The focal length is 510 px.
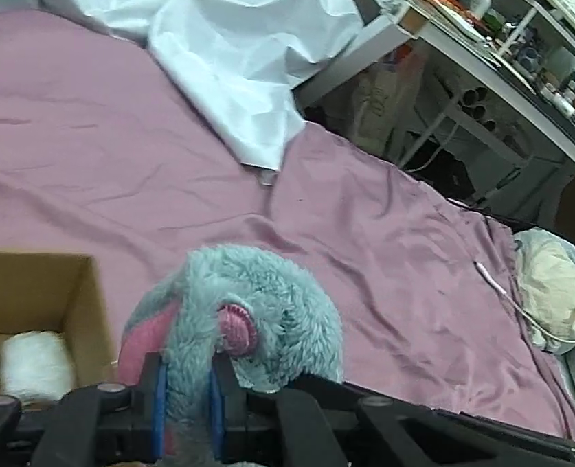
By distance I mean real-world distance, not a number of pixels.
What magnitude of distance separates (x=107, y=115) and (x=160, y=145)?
6.5 cm

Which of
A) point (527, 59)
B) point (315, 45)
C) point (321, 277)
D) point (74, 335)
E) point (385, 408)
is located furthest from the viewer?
point (527, 59)

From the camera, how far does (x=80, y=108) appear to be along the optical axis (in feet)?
1.597

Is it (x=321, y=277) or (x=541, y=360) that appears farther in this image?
(x=541, y=360)

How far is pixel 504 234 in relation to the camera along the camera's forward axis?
804mm

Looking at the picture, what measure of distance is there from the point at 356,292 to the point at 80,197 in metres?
0.288

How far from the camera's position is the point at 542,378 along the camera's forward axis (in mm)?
646

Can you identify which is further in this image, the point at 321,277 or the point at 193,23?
the point at 193,23

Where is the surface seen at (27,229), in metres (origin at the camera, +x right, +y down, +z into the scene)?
(-0.198, -0.004, 0.357)

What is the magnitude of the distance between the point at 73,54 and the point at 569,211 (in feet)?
4.532

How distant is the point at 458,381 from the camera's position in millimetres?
496

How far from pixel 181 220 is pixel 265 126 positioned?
20.9cm

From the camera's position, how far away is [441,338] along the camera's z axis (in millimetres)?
552

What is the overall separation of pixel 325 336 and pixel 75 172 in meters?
0.349

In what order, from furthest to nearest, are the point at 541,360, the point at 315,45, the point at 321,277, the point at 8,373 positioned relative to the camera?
the point at 315,45
the point at 541,360
the point at 321,277
the point at 8,373

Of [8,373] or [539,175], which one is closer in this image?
[8,373]

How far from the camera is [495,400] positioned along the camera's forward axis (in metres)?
0.543

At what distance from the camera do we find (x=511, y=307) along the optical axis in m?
0.726

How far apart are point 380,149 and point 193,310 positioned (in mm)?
1027

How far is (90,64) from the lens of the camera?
0.541 meters

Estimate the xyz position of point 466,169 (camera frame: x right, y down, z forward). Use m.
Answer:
(0.504, -0.177, 1.367)

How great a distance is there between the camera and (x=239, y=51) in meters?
0.753

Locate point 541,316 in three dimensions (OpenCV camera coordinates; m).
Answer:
(0.390, 0.119, 0.701)
